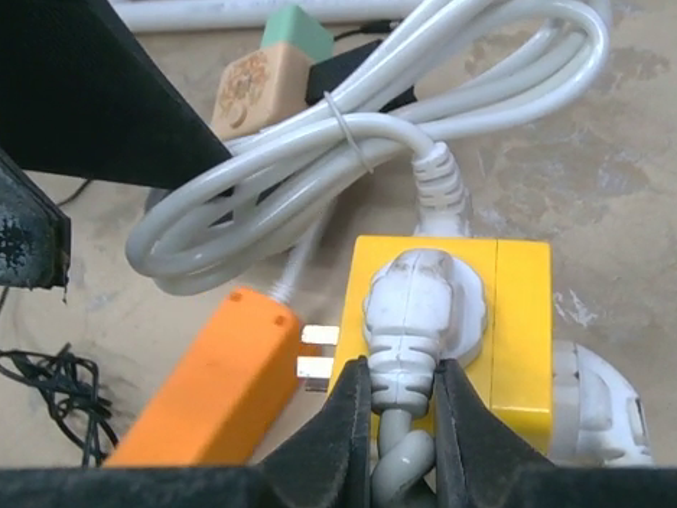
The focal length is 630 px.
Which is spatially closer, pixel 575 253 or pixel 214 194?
pixel 214 194

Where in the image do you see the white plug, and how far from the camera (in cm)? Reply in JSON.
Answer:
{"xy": [423, 296], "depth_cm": 14.2}

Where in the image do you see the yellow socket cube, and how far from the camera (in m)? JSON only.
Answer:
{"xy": [517, 292], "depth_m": 0.167}

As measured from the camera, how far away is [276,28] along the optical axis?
391 mm

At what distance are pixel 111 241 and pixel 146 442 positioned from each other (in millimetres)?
192

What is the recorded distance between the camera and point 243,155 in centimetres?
19.9

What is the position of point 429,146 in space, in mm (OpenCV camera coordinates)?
(29, -34, 197)

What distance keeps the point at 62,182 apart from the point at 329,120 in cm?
39.9

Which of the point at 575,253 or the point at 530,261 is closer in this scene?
the point at 530,261

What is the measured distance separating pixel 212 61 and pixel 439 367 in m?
0.456

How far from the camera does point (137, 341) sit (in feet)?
1.309

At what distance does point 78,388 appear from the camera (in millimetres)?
379

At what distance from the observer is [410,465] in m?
0.119

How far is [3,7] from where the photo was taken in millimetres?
195

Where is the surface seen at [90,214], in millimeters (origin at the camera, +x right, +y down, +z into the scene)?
(-183, -29, 491)

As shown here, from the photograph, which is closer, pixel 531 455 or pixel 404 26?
pixel 531 455

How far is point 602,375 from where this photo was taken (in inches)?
6.57

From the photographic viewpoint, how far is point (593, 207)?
1.024ft

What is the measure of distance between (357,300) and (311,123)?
2.33 inches
